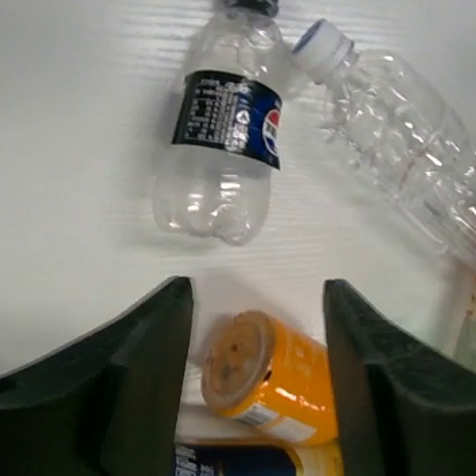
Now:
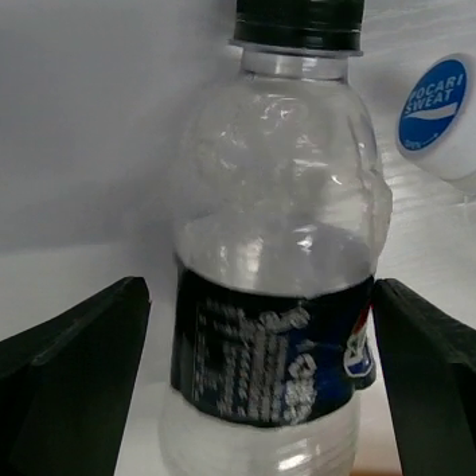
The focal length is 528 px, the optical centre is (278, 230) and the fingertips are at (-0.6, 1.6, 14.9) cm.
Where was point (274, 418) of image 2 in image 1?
[226, 143]
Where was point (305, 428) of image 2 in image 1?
[240, 159]
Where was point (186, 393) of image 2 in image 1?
[180, 140]
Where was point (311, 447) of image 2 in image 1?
[240, 180]
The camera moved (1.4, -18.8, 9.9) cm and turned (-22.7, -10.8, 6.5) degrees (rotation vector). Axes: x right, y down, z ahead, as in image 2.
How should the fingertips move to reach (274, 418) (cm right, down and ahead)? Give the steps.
Match in image 1: (226, 143)
Lens distortion: small
Without the rotation = (226, 143) rotated by (22.7, 10.8, -6.5) degrees = (302, -98)
Shift in y = -98 - 418 = -516 px
Pixels from centre = -98 - 230 = -328 px
Depth = (focal length * move down - pixels from centre * move ahead) / shift = (528 * (-18.8) - (-328) * 9.9) / (-516) = (-9926.4 - (-3247.2)) / (-516) = -6679.2 / (-516) = 12.9 cm
Right of the camera = (x - centre x) * depth / focal length = (274 - 278) * 12.9 / 528 = -0.1 cm
Down from the camera = (y - centre y) * depth / focal length = (418 - 230) * 12.9 / 528 = 4.6 cm
From the fingertips = (right, down, depth) - fingertips = (-0.1, 4.6, 12.9) - (-0.6, 1.6, 14.9) = (0.5, 3.0, -2.0) cm
Between the fingers? maybe
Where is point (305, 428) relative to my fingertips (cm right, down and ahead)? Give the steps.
Match in image 1: (240, 159)
Lens distortion: small
Without the rotation = (240, 159) rotated by (22.7, 10.8, -6.5) degrees = (321, -80)
Shift in y = -80 - 428 = -508 px
Pixels from centre = -80 - 230 = -310 px
Depth = (focal length * move down - pixels from centre * move ahead) / shift = (528 * (-18.8) - (-310) * 9.9) / (-508) = (-9926.4 - (-3069)) / (-508) = -6857.4 / (-508) = 13.5 cm
Right of the camera = (x - centre x) * depth / focal length = (305 - 278) * 13.5 / 528 = 0.7 cm
Down from the camera = (y - centre y) * depth / focal length = (428 - 230) * 13.5 / 528 = 5.1 cm
From the fingertips = (right, down, depth) - fingertips = (0.7, 5.1, 13.5) - (-0.6, 1.6, 14.9) = (1.3, 3.5, -1.4) cm
Between the fingers? maybe
